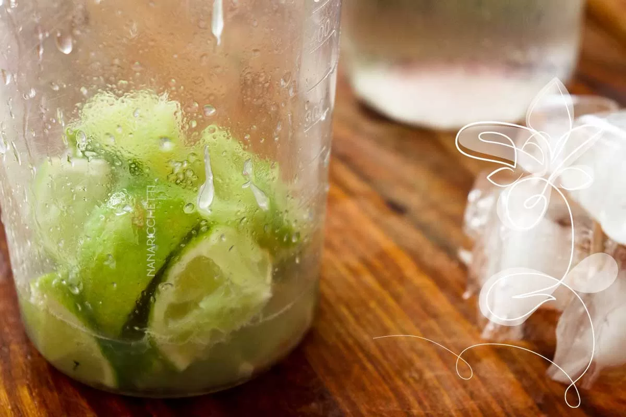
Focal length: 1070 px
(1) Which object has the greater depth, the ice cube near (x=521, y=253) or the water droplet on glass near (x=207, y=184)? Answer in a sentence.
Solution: Of the ice cube near (x=521, y=253) and the water droplet on glass near (x=207, y=184), the more distant from the viewpoint is the ice cube.
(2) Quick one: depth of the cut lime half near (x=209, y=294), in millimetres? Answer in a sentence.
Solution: Measured from the camera, the cut lime half near (x=209, y=294) is 274 millimetres away.
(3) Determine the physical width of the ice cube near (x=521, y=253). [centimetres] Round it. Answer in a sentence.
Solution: The width of the ice cube near (x=521, y=253) is 3 centimetres.
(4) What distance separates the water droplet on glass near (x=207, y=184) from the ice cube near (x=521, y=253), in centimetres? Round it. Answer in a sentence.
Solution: The estimated distance from the ice cube near (x=521, y=253) to the water droplet on glass near (x=207, y=184) is 10 centimetres.
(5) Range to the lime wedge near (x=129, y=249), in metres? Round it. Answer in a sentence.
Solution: The distance from the camera to the lime wedge near (x=129, y=249) is 0.27 metres.
